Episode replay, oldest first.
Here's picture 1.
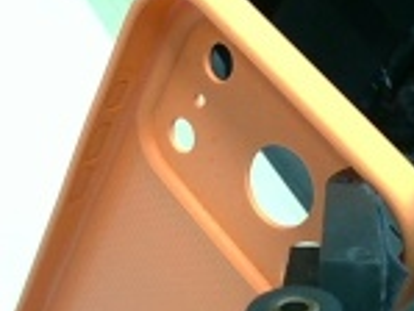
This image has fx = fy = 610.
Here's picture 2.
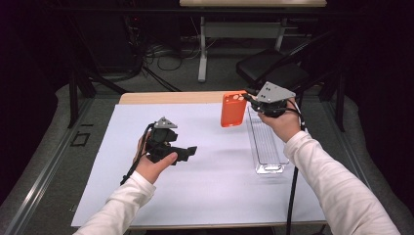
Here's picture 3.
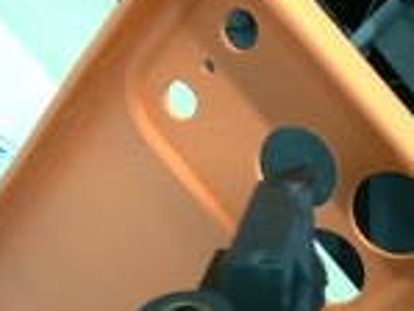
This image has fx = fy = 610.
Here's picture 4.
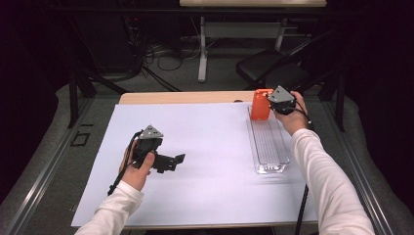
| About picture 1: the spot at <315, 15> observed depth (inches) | 63 |
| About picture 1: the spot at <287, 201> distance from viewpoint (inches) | 21 |
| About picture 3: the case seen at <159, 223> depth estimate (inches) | 5 |
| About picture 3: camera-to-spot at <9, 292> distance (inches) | 6 |
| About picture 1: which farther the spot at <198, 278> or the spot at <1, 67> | spot at <1, 67> |
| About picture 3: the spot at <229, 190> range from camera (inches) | 4 |
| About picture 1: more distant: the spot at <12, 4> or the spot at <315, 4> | spot at <315, 4> |
